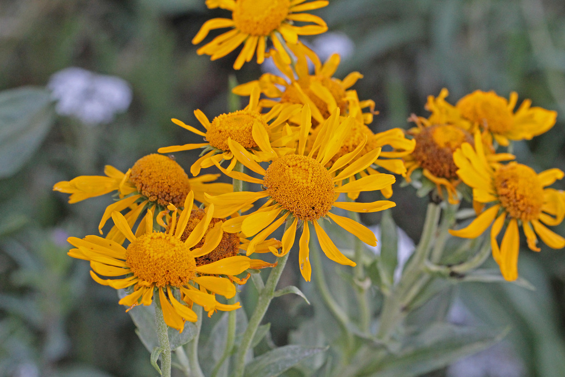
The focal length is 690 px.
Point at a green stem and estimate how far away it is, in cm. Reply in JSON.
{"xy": [408, 277], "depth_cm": 29.0}
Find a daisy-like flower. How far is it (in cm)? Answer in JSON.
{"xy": [163, 266], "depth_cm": 20.3}
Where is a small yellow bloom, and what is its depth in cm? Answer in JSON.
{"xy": [305, 192], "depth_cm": 21.3}
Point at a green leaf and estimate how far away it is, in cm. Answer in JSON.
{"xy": [389, 248], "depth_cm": 29.3}
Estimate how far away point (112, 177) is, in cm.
24.1
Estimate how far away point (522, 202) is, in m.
0.256
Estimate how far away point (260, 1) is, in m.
0.262
